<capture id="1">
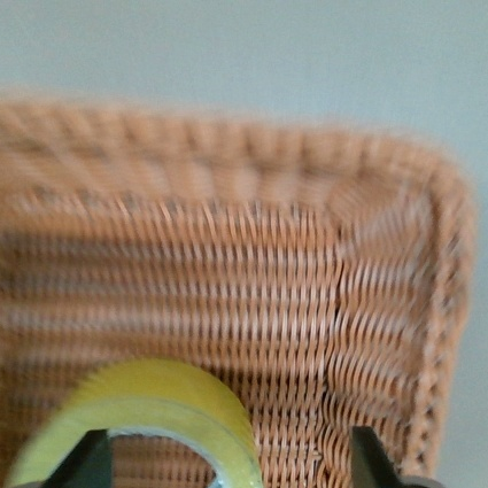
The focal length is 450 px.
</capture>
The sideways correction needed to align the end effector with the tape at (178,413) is 0.022m left.
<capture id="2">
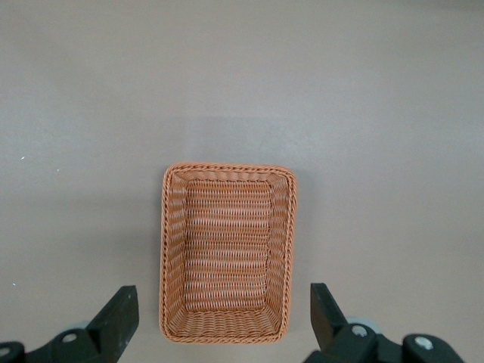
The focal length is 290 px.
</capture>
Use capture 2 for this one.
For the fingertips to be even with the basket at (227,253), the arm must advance 0.424m.
